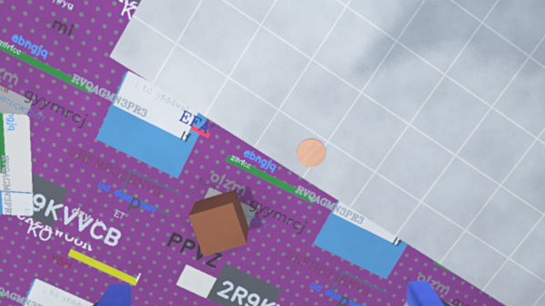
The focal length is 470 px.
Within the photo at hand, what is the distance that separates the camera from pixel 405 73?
374 millimetres

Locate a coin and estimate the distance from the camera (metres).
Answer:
[311, 152], 0.386 metres

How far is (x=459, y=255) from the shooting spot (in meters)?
0.41

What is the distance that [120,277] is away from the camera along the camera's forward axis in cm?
41.3

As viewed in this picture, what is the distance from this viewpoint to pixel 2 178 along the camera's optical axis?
1.288 ft

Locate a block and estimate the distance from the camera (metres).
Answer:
(219, 223), 0.365 metres

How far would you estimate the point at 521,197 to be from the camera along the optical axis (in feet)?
1.30

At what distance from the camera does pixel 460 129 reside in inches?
15.10

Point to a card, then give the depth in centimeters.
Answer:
(8, 165), 39.0 centimeters

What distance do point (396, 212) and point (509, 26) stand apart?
171mm

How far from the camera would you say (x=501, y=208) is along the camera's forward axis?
39.8cm

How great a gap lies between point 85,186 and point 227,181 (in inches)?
4.65

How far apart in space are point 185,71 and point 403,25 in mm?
174

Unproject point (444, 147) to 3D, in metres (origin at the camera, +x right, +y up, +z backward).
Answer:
(0.141, 0.005, -0.387)

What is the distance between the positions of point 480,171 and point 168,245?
27.1 centimetres

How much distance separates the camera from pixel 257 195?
1.302 feet

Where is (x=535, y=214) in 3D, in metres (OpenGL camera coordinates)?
(0.224, -0.052, -0.400)
